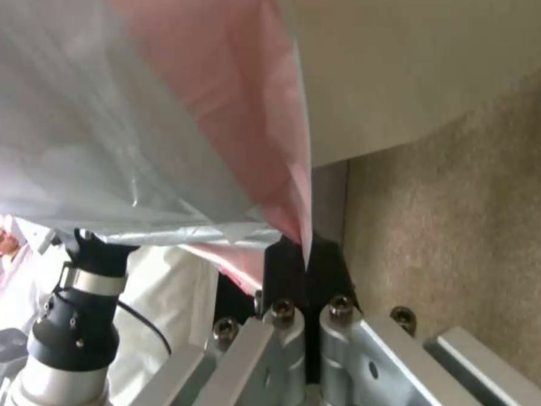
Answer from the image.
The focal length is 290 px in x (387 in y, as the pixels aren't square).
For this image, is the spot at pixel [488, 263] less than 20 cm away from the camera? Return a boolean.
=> false
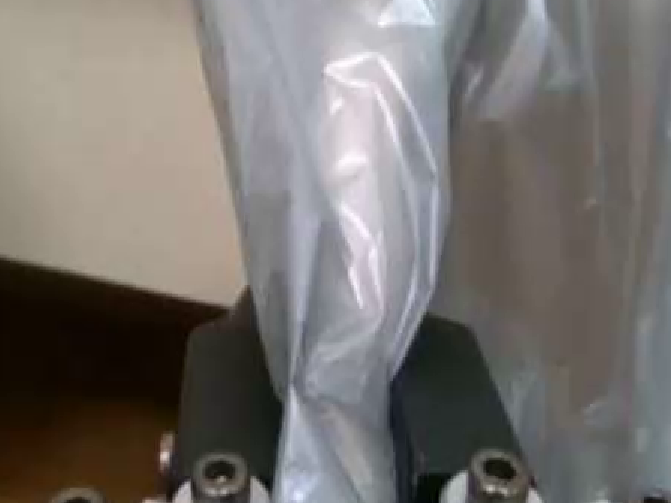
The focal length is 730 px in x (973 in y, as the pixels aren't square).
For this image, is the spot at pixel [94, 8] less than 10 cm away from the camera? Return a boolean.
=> false
